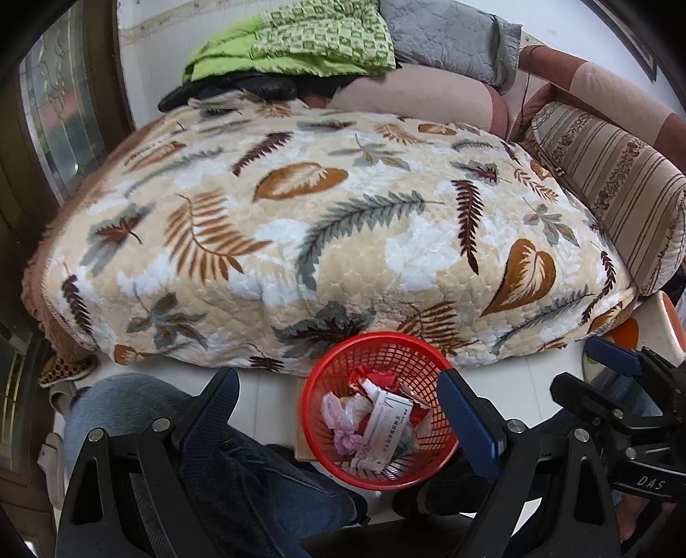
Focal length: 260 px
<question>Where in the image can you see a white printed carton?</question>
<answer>(386, 419)</answer>
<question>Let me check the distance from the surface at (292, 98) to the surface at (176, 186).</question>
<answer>About 56.5 centimeters apart.</answer>
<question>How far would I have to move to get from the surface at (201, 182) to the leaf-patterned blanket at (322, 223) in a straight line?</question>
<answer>Roughly 22.9 centimeters.</answer>
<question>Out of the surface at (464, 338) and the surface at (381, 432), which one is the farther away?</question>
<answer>The more distant is the surface at (464, 338).</answer>
